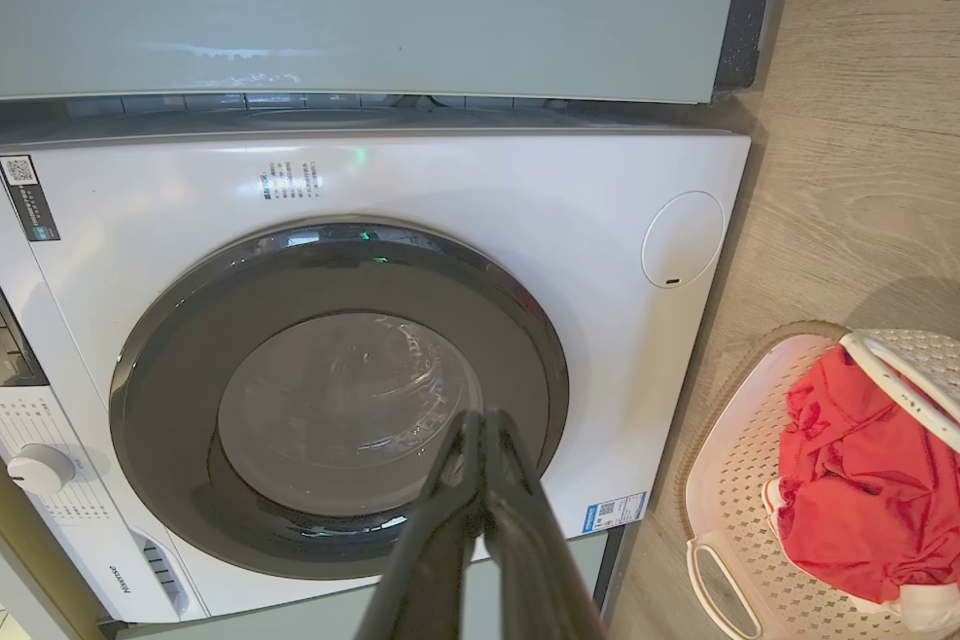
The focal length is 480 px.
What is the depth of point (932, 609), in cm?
35.2
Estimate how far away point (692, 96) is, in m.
0.488
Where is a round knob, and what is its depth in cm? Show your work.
Position in the image: (41, 469)
Edges: (19, 450), (61, 488)
Size in the image = sqrt((61 - 19)**2 + (488 - 450)**2) = 57 px
Actual size ~ 5.3 cm
Distance = focal length * actual size / size in the image = 480 * 5.3 / 57 = 44.6 cm
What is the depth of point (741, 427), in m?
0.466
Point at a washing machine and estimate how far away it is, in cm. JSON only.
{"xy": [223, 296], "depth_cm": 40.9}
